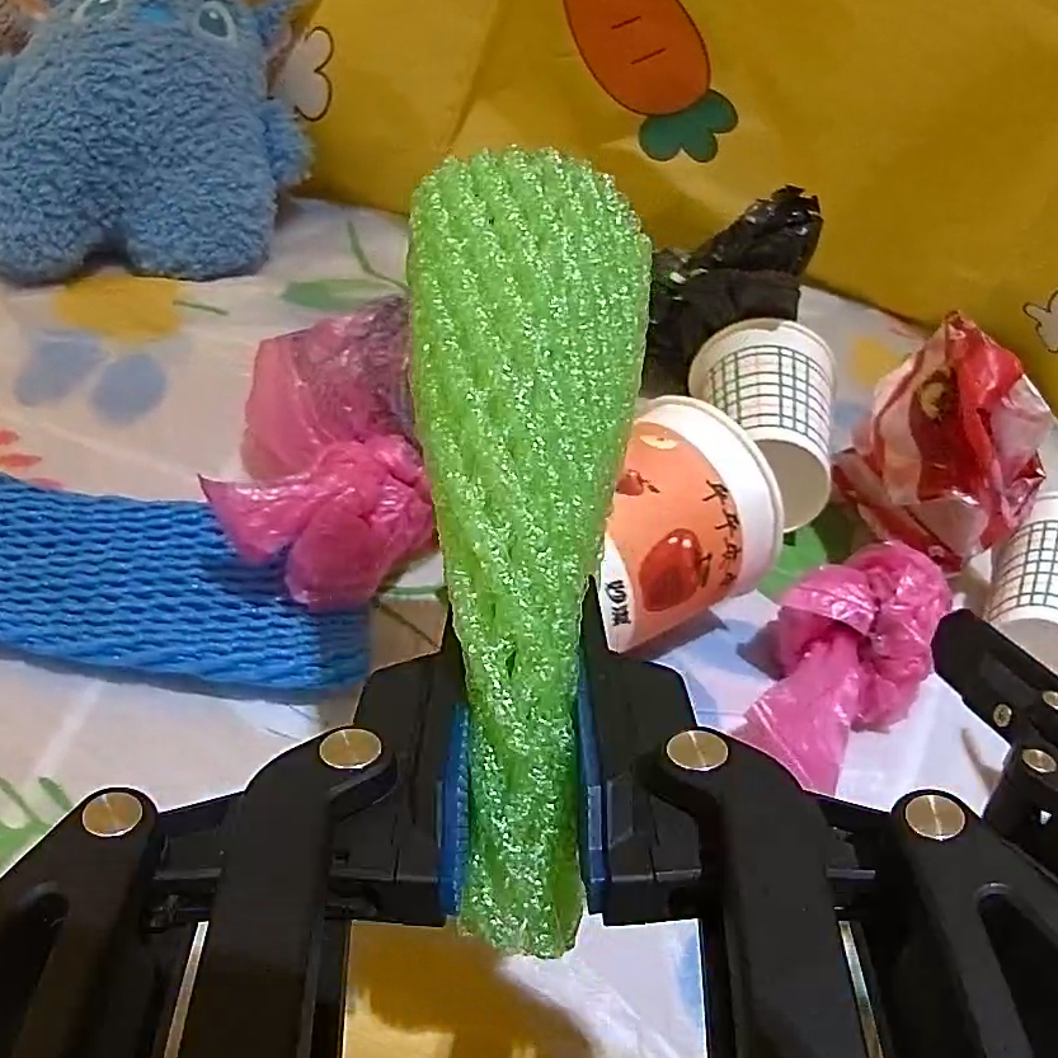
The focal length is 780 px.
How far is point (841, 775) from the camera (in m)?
0.209
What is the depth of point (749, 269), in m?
0.320
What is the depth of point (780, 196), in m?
0.320
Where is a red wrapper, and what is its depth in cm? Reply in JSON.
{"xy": [939, 468], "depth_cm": 25.7}
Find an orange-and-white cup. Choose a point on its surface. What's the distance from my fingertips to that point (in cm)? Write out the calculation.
Where the fingertips would meet: pixel (521, 616), depth ≈ 13.1 cm
Orange-and-white cup: pixel (692, 536), depth ≈ 20.9 cm
Ahead = object depth − fingertip depth = 20.9 − 13.1 = 7.8 cm
Right of the fingertips ≈ 4.7 cm
Down from the fingertips ≈ -0.1 cm
Straight-line distance = √(ahead² + right² + down²) = √(7.8² + 4.7² + (-0.1)²) = 9.1 cm
